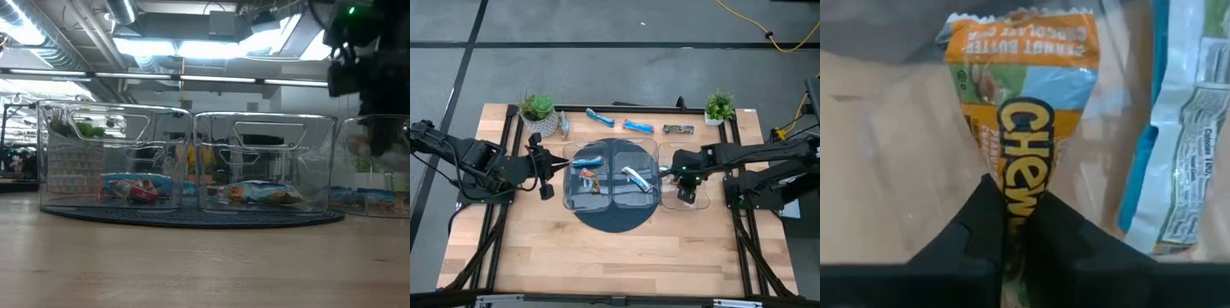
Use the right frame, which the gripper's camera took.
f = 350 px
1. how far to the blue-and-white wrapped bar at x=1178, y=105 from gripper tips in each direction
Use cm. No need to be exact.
7 centimetres right; 2 centimetres up; 4 centimetres forward
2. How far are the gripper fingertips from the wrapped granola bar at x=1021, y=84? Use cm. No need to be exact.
5 centimetres
